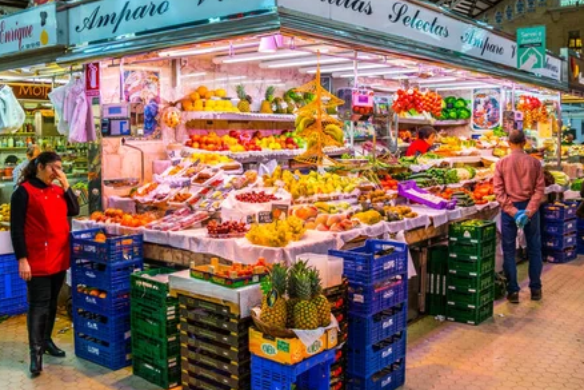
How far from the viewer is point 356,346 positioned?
13.1ft

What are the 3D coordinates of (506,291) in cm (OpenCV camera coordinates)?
(234, 106, 669)

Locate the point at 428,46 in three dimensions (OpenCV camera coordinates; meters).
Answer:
(1.51, -1.64, 6.62)

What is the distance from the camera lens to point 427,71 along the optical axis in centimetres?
878

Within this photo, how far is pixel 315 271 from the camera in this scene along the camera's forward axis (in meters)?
3.45

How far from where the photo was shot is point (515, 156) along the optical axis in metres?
6.42

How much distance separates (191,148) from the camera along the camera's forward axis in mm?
7066

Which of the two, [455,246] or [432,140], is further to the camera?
[432,140]

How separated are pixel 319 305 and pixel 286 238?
106 centimetres

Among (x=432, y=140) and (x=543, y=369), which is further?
(x=432, y=140)

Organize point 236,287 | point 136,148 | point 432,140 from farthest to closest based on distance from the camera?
point 432,140 > point 136,148 > point 236,287

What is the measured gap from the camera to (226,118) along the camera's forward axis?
24.6 feet

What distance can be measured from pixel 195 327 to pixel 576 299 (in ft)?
15.1

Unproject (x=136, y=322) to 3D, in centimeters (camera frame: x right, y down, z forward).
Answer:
(-114, 93, 441)

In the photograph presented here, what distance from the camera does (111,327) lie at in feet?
14.9

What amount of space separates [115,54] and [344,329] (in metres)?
3.34

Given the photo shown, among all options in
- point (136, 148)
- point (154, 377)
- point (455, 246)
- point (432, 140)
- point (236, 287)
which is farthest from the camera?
point (432, 140)

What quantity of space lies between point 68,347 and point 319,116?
10.0 feet

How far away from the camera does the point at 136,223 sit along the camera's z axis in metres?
5.29

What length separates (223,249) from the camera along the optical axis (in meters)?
4.59

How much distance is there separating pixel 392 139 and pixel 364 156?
8.20 feet

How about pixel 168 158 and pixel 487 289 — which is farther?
pixel 168 158

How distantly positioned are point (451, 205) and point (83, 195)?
412 cm
